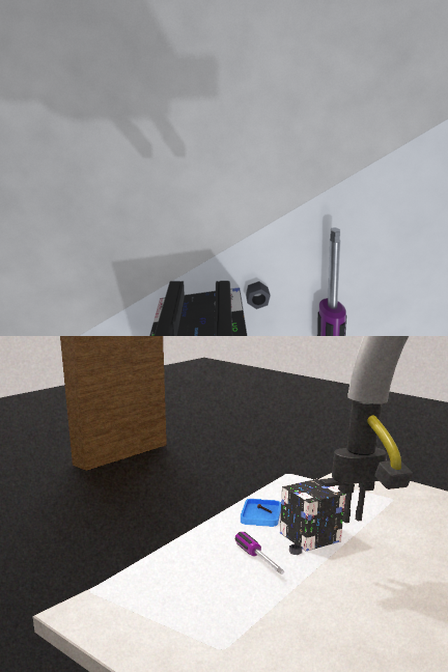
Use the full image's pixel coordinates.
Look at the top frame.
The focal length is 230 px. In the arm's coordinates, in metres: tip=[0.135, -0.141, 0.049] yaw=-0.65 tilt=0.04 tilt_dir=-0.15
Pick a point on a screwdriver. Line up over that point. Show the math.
Screwdriver: pixel (331, 306)
Going straight down, the gripper lands at: (204, 211)
Gap right in the image ≈ 0.112 m
Gap up in the image ≈ -0.088 m
Image right, in the arm's axes = (cos(yaw), sin(yaw)) = (cos(-0.65), sin(-0.65)) = (0.796, -0.605)
Image up, in the arm's axes = (-sin(yaw), cos(yaw)) = (0.605, 0.796)
Move = gap right × image right + gap up × image up = 0.112 × (0.796, -0.605) + (-0.088) × (0.605, 0.796) = (0.036, -0.138) m
Target = tip + move = (0.135, -0.141) + (0.036, -0.138) = (0.171, -0.279) m
Distance to move = √(0.036² + (-0.138)²) = 0.143 m
Lined up already (within 0.02 m)? 0.143 ≥ 0.02, so no
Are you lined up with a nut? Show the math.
Nut: pixel (259, 299)
Going straight down, the gripper lands at: (204, 211)
Gap right in the image ≈ 0.049 m
Gap up in the image ≈ -0.088 m
Image right, in the arm's axes = (cos(yaw), sin(yaw)) = (cos(-0.65), sin(-0.65)) = (0.796, -0.605)
Image up, in the arm's axes = (-sin(yaw), cos(yaw)) = (0.605, 0.796)
Move = gap right × image right + gap up × image up = 0.049 × (0.796, -0.605) + (-0.088) × (0.605, 0.796) = (-0.014, -0.100) m
Target = tip + move = (0.135, -0.141) + (-0.014, -0.100) = (0.121, -0.241) m
Distance to move = √((-0.014)² + (-0.100)²) = 0.101 m
Lined up (within 0.02 m)? 0.101 ≥ 0.02, so no
